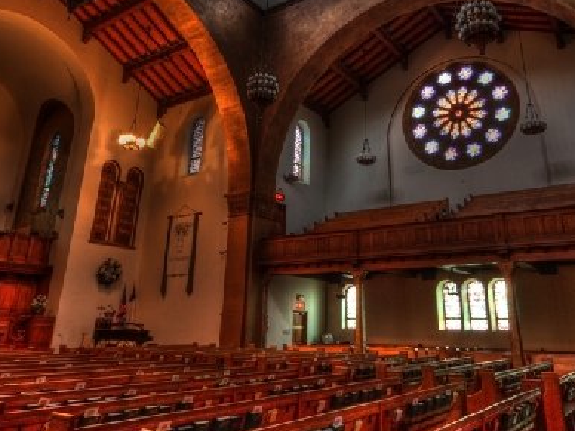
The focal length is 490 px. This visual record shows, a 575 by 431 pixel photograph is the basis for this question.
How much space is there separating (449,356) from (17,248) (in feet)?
31.1

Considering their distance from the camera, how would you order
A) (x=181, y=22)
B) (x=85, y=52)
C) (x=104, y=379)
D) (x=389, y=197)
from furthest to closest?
(x=389, y=197), (x=85, y=52), (x=181, y=22), (x=104, y=379)

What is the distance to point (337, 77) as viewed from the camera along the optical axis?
46.9 feet

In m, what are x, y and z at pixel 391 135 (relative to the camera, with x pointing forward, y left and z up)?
(14.41, -3.12, 2.40)

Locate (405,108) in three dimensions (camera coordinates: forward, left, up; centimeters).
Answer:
(1428, -350, 318)

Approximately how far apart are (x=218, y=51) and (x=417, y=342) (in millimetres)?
8820

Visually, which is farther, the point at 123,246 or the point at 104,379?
the point at 123,246

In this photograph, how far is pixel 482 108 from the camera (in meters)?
13.0

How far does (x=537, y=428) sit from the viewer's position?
3400 millimetres

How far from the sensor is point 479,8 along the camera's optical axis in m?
6.04

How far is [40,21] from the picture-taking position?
434 inches

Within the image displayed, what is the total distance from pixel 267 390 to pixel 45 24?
10.6 metres

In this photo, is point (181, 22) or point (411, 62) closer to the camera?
point (181, 22)

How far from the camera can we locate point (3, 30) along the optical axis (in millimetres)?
11391

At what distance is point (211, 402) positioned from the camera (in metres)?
3.25

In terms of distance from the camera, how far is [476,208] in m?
11.5

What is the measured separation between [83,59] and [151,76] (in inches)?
69.8

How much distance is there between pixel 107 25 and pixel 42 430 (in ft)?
36.3

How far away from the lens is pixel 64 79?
1240cm

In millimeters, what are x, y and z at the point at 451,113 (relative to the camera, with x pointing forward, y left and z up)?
(13505, -4615, 2888)

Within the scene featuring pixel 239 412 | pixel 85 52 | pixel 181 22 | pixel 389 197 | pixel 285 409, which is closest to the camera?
pixel 239 412

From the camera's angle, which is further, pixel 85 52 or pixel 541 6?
pixel 85 52

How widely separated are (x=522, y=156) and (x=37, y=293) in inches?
473
